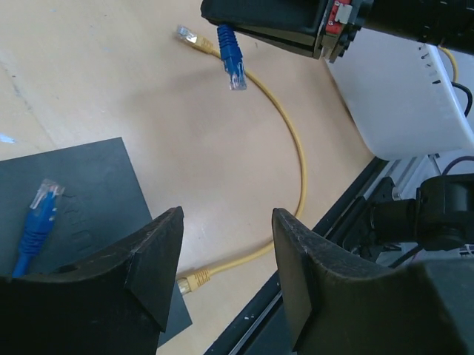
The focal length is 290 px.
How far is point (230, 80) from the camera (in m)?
0.191
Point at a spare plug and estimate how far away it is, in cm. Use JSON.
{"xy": [41, 207], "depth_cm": 16.0}
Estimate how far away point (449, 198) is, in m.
0.341
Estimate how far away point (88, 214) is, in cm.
19.9
